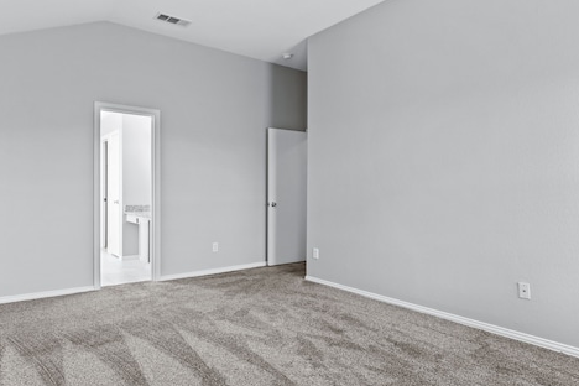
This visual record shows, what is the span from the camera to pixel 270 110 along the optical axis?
5489mm

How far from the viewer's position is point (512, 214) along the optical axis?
9.70 feet

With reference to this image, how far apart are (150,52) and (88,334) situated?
123 inches

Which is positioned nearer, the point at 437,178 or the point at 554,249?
the point at 554,249

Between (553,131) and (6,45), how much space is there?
181 inches

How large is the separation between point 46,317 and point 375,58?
3.79 m

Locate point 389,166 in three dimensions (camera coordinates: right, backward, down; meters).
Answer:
(0.93, -3.80, -0.25)

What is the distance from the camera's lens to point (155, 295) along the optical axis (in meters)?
3.90

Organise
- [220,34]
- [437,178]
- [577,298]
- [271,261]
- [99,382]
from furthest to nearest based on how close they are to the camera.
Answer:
[271,261] → [220,34] → [437,178] → [577,298] → [99,382]

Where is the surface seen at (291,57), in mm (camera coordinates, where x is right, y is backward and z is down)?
(12, -5233, -1800)

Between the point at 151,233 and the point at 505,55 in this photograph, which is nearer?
the point at 505,55

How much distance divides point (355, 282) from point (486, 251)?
54.4 inches

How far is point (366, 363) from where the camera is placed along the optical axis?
2.48 metres

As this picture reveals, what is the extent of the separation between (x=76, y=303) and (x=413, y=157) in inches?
133

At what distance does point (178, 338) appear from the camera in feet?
9.13

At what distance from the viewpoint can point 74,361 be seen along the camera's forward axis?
7.74 ft

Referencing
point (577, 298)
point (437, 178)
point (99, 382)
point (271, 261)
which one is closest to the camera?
point (99, 382)

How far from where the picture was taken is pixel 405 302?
365cm

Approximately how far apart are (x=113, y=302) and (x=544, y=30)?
410 centimetres

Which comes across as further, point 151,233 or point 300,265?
point 300,265

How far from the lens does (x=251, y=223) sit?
5279mm

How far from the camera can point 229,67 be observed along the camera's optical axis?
5084mm

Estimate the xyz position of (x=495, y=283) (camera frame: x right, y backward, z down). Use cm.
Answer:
(152, -305, 68)
